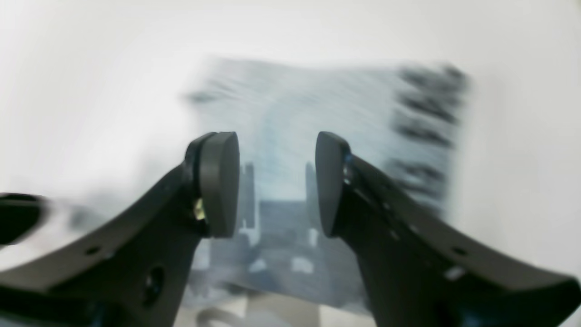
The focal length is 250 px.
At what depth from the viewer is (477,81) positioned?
20.4cm

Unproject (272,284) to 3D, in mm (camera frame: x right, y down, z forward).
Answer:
(-17, 111, 228)

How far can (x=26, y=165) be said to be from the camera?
27.3cm

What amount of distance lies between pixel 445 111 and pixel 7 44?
477 mm

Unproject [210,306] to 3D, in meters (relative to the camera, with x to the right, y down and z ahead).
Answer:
(-0.077, 0.136, 0.236)

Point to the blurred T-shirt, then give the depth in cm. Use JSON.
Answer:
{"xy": [291, 118], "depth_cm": 22.8}

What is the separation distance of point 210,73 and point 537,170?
293 mm

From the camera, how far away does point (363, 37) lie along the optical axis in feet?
0.72

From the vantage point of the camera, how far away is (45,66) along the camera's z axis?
0.27 m

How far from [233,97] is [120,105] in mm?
123

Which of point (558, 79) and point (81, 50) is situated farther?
point (81, 50)

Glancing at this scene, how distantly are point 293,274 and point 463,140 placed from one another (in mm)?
185

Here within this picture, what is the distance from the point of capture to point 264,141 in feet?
0.76

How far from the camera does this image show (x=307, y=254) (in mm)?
224

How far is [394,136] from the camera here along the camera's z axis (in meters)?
0.21

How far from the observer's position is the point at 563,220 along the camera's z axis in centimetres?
19.2
